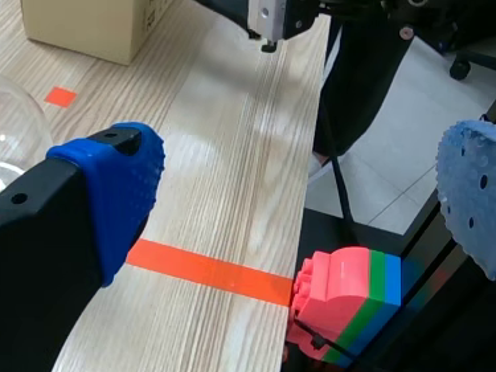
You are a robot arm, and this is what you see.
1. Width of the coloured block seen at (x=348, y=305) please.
6.1 centimetres
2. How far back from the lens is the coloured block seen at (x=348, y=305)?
29.3 centimetres
